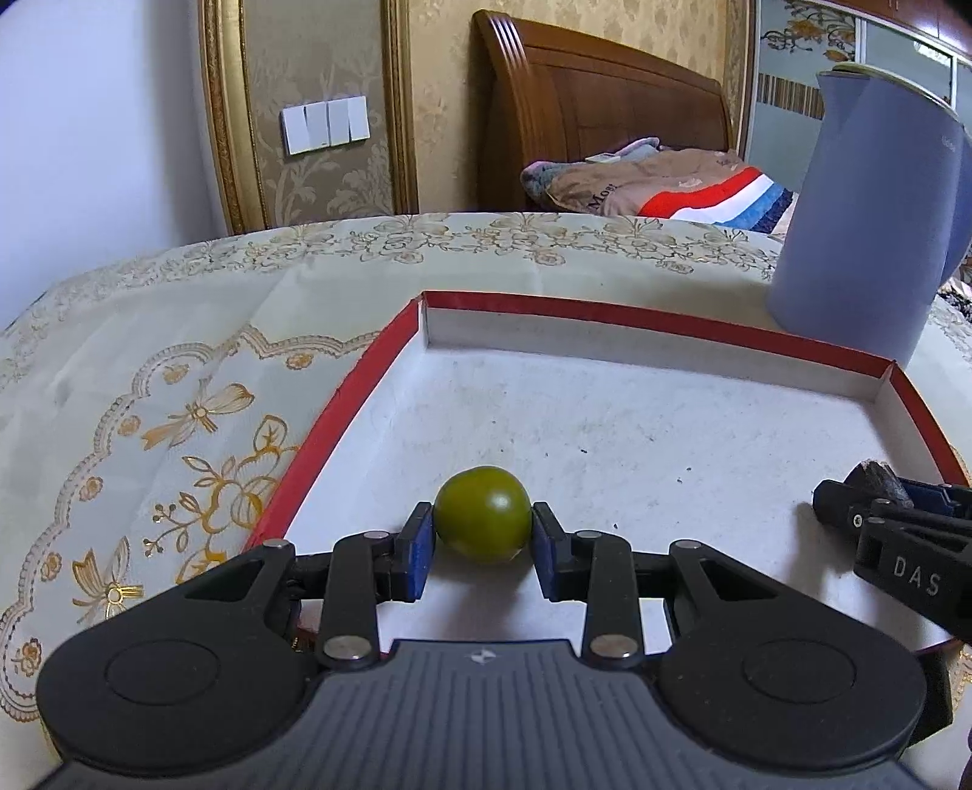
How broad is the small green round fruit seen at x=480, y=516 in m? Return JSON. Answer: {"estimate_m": 0.031}
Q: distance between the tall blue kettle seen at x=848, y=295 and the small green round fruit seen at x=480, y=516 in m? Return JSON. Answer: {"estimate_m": 0.313}
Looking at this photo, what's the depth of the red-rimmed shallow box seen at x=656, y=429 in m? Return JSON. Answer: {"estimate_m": 0.215}
